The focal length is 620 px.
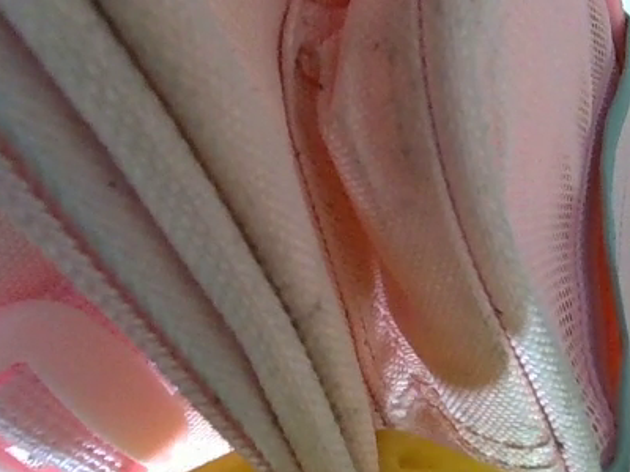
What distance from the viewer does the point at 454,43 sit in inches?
3.12

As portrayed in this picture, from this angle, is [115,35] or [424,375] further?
[424,375]

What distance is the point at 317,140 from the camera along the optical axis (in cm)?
8.8

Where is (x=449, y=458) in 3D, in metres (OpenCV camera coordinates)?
(0.017, 0.028, 0.078)

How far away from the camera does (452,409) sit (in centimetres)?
9.8

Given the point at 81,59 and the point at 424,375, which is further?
the point at 424,375

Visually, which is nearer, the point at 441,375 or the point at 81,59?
the point at 81,59

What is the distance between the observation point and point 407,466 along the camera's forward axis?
0.078 meters

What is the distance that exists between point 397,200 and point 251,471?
3.9 centimetres

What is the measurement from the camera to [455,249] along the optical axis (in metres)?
0.084

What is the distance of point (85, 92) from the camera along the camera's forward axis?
0.170ft

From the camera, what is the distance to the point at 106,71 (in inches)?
2.05

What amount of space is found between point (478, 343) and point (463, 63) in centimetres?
4.0

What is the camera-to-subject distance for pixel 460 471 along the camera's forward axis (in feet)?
0.246

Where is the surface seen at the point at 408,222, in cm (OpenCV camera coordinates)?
(1.3, -0.2, 8.5)

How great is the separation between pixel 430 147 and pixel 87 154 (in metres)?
0.044

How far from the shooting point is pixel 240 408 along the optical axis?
6.5cm

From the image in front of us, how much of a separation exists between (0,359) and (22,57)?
5.4 cm

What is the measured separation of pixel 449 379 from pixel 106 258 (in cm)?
5.8

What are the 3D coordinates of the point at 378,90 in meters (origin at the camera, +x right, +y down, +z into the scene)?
(0.009, -0.019, 0.083)
